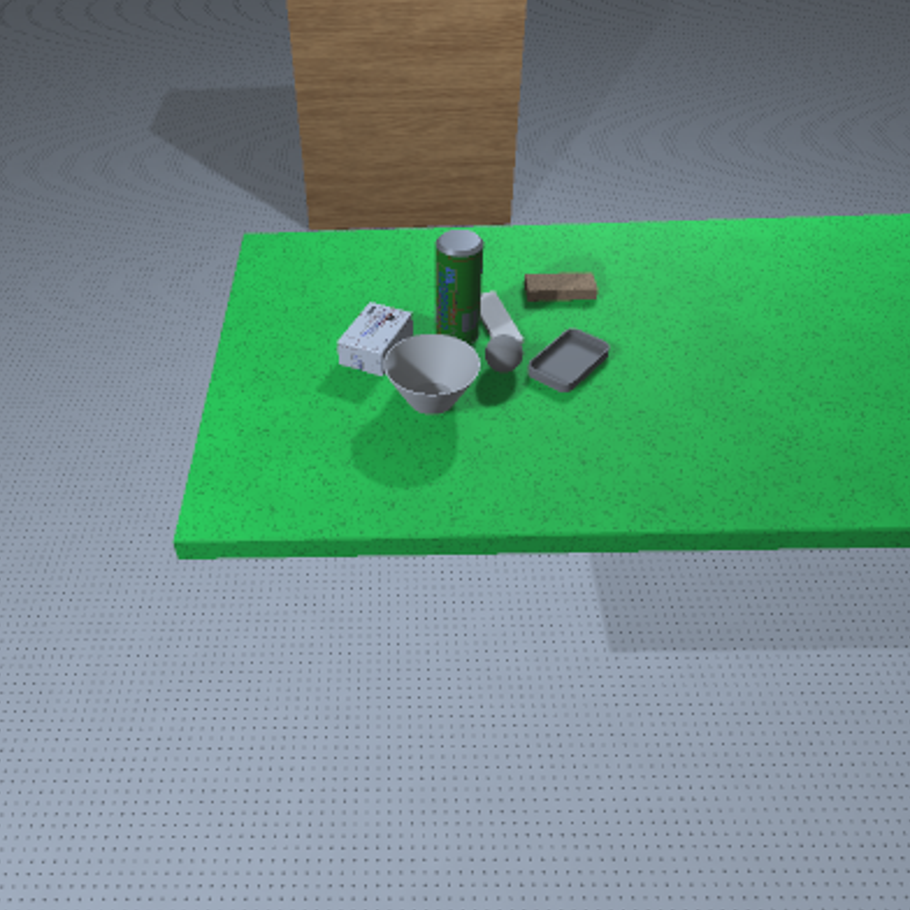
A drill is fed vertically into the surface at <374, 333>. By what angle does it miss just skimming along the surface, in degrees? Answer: roughly 90 degrees
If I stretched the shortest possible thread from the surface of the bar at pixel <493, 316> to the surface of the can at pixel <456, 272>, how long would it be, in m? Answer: roughly 0.011 m
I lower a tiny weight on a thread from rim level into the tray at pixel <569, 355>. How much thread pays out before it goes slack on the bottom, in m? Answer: roughly 0.011 m
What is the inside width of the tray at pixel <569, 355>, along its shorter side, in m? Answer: roughly 0.054 m
